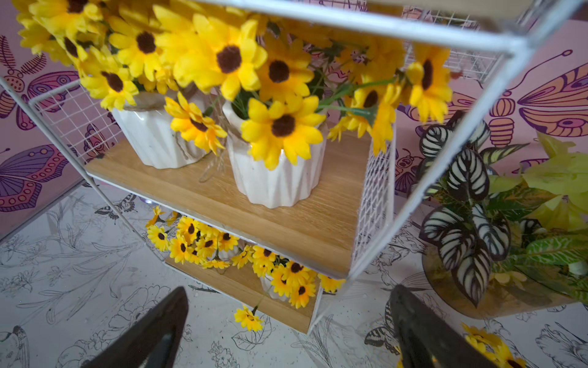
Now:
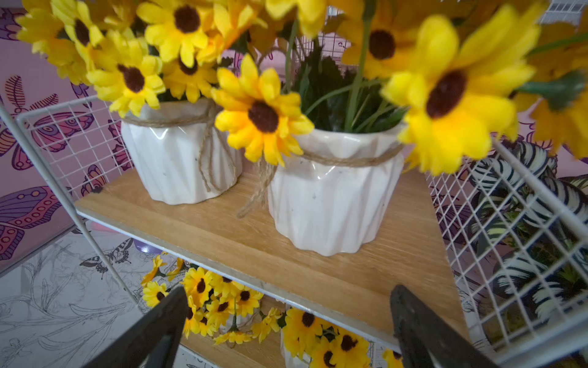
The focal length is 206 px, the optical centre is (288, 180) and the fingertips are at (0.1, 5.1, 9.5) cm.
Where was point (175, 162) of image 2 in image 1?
[157, 137]
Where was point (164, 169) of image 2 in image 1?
[149, 143]
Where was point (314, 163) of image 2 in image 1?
[249, 146]
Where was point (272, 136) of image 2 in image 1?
[207, 135]
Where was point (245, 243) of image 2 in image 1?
[214, 198]
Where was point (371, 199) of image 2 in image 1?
[295, 170]
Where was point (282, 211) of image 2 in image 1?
[237, 177]
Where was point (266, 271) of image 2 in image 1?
[226, 217]
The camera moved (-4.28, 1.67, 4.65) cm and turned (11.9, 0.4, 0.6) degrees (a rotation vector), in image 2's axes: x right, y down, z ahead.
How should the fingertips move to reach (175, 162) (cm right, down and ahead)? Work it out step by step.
Match in image 1: (157, 137)
Lens distortion: small, but non-square pixels can throw off triangulation
Estimated depth: about 15.2 cm
Right of the camera = (x - centre x) * depth / focal length = (175 - 288) * 15.2 / 206 = -8.3 cm
Down from the camera = (y - centre y) * depth / focal length = (162 - 180) * 15.2 / 206 = -1.3 cm
Offset = (right, down, depth) - fingertips = (-8.3, -1.3, 15.2) - (0.1, 5.1, 9.5) = (-8.4, -6.4, 5.7) cm
Between the fingers? no
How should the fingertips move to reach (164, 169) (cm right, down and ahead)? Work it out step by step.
Match in image 1: (149, 143)
Lens distortion: small, but non-square pixels can throw off triangulation
Estimated depth: about 15.4 cm
Right of the camera = (x - centre x) * depth / focal length = (164 - 288) * 15.4 / 206 = -9.3 cm
Down from the camera = (y - centre y) * depth / focal length = (169 - 180) * 15.4 / 206 = -0.8 cm
Offset = (right, down, depth) - fingertips = (-9.3, -0.8, 15.4) - (0.1, 5.1, 9.5) = (-9.4, -5.9, 5.9) cm
Between the fingers? no
